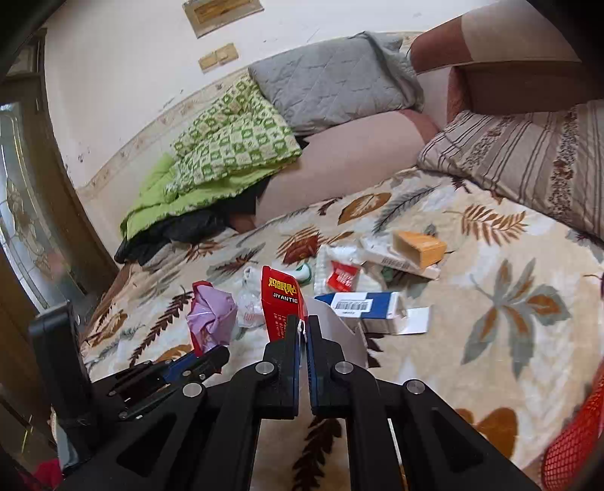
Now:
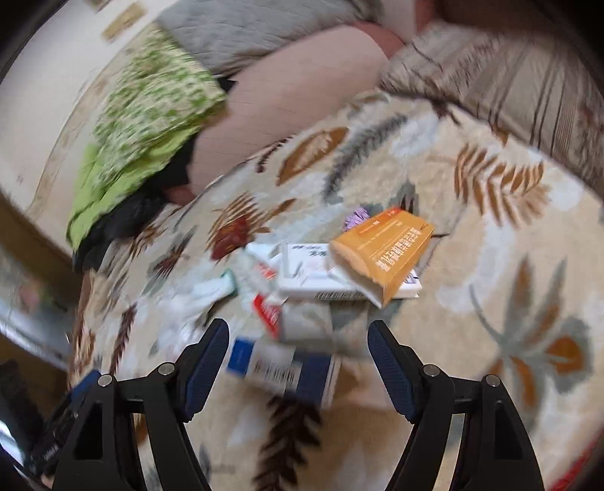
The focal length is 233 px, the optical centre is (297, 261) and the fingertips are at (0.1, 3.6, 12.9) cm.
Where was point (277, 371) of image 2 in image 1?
[354, 305]
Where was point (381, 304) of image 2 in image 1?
[419, 270]
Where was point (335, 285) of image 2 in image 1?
[394, 257]
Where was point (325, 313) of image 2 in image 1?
[383, 278]
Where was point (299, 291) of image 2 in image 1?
[374, 254]
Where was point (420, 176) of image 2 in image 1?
[440, 221]
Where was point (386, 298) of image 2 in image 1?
[422, 269]
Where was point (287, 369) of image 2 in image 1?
[362, 302]
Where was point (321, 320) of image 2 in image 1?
[380, 281]
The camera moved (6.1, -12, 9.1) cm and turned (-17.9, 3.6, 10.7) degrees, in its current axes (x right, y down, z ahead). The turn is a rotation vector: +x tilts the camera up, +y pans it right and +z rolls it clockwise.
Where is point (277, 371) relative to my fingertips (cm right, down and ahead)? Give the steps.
Same point in image 1: (354, 305)
Lens distortion: small
Without the rotation = (354, 305) rotated by (17.9, -3.6, -10.7) degrees = (339, 222)
Shift in y = 222 - 371 = -149 px
Pixels from centre = 222 - 261 = -39 px
Depth = (focal length · move down - pixels from centre · move ahead) / shift = (233 · (-12) - (-39) · 9.1) / (-149) = (-2796 - (-354.9)) / (-149) = -2441.1 / (-149) = 16.4 cm
Right of the camera ≈ -1.6 cm
Down from the camera ≈ 8.4 cm
From the fingertips = (right, down, depth) - fingertips = (-1.6, 8.4, 16.4) - (0.1, 3.6, 12.9) = (-1.7, 4.8, 3.5) cm
Between the fingers? no
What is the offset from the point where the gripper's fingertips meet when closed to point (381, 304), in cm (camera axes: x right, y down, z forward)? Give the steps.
Same point in image 1: (419, 270)
Lens distortion: noticeable, but triangulation still works here
Without the rotation = (419, 270) rotated by (17.9, -3.6, -10.7) degrees = (399, 174)
Shift in y = 174 - 304 = -130 px
Pixels from centre = 174 - 261 = -87 px
Depth = (focal length · move down - pixels from centre · move ahead) / shift = (233 · (-12) - (-87) · 9.1) / (-130) = (-2796 - (-791.7)) / (-130) = -2004.3 / (-130) = 15.4 cm
Right of the camera ≈ 5.9 cm
Down from the camera ≈ 3.0 cm
From the fingertips = (right, down, depth) - fingertips = (5.9, 3.0, 15.4) - (0.1, 3.6, 12.9) = (5.8, -0.6, 2.5) cm
Between the fingers? no
